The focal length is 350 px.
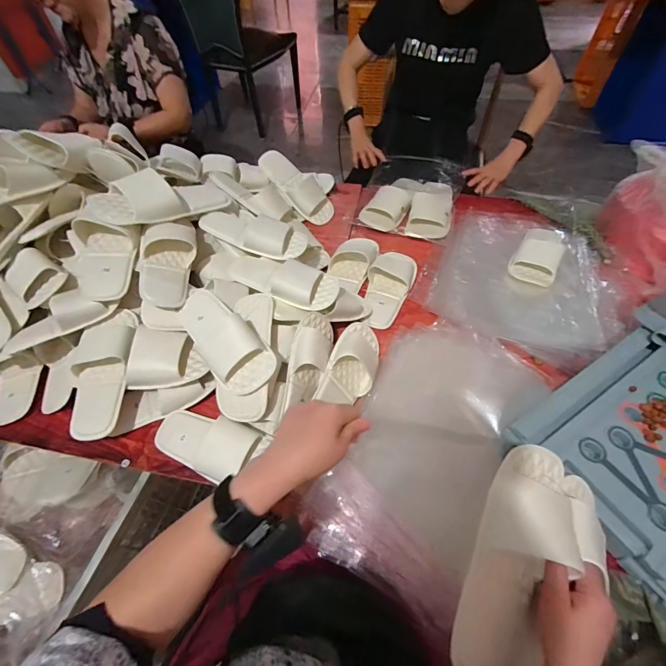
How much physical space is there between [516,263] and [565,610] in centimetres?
68.6

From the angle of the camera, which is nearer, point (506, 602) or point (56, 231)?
point (506, 602)

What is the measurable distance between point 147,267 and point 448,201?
30.47 inches

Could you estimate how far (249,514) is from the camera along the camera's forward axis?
1.074ft

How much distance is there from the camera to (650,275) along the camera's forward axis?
2.696 ft

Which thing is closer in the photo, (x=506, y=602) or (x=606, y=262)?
(x=506, y=602)

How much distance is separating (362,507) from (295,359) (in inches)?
10.27

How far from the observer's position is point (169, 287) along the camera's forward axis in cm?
65.1

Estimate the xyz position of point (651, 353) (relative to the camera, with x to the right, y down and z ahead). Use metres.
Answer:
(0.587, 0.038, 0.637)

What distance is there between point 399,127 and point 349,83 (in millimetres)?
214

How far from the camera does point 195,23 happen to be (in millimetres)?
1862

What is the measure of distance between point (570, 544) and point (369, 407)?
321 mm

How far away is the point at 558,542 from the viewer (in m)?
0.380

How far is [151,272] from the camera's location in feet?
2.134

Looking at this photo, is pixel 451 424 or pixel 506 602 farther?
pixel 451 424

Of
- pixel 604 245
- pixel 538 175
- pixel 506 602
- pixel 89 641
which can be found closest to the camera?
pixel 89 641

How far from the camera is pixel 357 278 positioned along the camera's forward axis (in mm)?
835

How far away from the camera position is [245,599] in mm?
453

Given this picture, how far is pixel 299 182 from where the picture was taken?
938mm

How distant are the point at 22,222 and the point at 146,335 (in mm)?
346

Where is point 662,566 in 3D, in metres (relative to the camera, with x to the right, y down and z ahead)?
(0.442, 0.313, 0.463)

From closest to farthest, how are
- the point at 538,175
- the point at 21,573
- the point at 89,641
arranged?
1. the point at 89,641
2. the point at 21,573
3. the point at 538,175

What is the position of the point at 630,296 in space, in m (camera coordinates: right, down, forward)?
(0.694, -0.086, 0.807)
